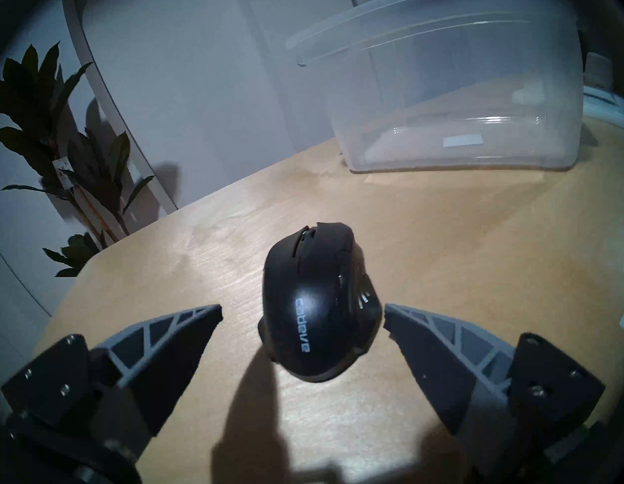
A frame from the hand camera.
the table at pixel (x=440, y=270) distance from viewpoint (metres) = 0.147
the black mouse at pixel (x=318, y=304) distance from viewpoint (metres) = 0.114
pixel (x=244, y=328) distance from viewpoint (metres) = 0.163
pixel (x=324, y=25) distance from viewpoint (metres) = 0.189
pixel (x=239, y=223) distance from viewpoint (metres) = 0.300
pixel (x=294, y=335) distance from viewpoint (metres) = 0.113
